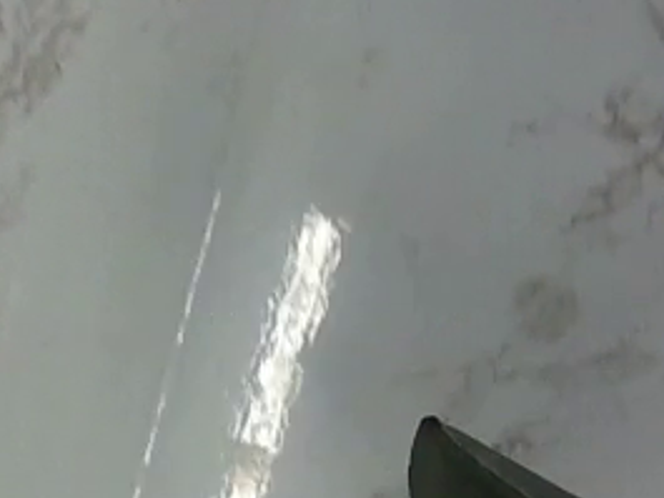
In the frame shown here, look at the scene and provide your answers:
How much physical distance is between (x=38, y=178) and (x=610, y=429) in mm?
150

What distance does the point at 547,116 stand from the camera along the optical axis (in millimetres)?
216

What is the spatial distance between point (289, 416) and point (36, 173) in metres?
0.093

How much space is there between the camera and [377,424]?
0.225 m

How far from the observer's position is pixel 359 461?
0.226 metres

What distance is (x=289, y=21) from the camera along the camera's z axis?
9.17 inches

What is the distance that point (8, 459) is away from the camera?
25.5cm

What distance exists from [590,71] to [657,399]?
6.7cm

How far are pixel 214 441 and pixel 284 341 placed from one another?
3.1cm

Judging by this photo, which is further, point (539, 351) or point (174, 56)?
point (174, 56)

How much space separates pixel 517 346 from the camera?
0.709 ft

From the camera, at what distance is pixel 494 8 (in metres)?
0.219

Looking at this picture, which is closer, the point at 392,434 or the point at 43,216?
the point at 392,434

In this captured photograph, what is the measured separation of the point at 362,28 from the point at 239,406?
0.301 ft

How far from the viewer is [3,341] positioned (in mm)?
255

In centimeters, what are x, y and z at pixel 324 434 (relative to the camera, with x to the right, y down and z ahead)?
(-0.2, 4.3, 22.8)

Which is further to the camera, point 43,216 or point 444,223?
point 43,216

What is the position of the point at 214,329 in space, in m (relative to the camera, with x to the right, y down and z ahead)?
(-0.029, 0.019, 0.237)

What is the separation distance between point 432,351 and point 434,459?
3.06 inches

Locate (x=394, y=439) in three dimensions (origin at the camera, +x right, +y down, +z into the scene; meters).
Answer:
(0.014, 0.043, 0.223)

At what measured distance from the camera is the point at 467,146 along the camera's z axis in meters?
0.220
